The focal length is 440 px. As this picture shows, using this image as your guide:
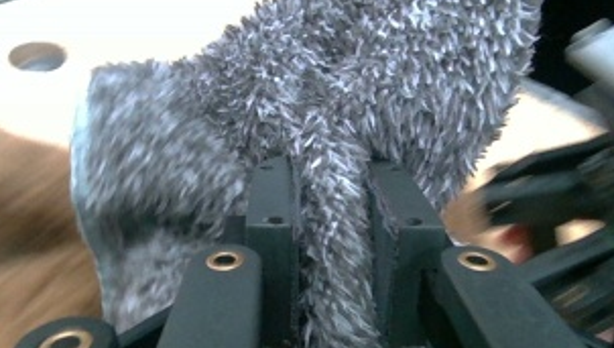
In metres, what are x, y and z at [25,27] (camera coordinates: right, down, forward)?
(-0.235, -0.122, 0.370)

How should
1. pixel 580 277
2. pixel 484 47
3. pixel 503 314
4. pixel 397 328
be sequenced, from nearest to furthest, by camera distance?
pixel 503 314
pixel 397 328
pixel 484 47
pixel 580 277

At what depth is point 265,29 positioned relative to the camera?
12.8 centimetres

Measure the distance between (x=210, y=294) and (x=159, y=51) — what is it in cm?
33.7

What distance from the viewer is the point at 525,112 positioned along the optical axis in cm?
35.9

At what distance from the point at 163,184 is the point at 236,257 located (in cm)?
3.7

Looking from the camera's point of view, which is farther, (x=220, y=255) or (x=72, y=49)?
(x=72, y=49)

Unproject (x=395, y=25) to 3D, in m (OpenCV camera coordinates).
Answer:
(0.022, -0.036, 0.112)

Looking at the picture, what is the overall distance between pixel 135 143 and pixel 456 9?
8.3 centimetres

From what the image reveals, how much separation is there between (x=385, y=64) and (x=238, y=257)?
0.201ft

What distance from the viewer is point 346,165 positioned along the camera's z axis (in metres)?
0.102

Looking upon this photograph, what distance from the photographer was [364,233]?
9.4cm

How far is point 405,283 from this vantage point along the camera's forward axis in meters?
0.082

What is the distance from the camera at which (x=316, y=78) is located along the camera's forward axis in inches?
4.62

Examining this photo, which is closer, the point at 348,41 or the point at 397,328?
the point at 397,328

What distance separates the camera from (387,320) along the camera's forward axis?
0.276 feet

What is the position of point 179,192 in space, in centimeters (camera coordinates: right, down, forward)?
(-3.0, 0.4, 10.3)

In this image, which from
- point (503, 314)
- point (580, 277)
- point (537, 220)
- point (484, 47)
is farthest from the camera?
point (537, 220)

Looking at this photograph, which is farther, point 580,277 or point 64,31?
point 64,31

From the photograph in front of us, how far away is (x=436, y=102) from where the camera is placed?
106mm

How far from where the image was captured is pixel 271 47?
124mm

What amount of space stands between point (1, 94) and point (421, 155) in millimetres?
325

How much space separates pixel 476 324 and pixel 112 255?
3.26 inches
